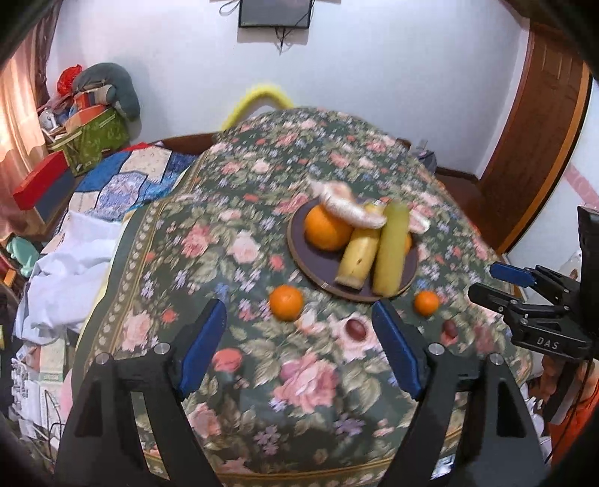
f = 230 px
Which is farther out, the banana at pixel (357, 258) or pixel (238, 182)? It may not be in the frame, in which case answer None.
Pixel (238, 182).
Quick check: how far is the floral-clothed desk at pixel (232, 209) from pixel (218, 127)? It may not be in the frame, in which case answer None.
About 132.2 centimetres.
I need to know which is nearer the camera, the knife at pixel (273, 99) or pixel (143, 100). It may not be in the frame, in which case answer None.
None
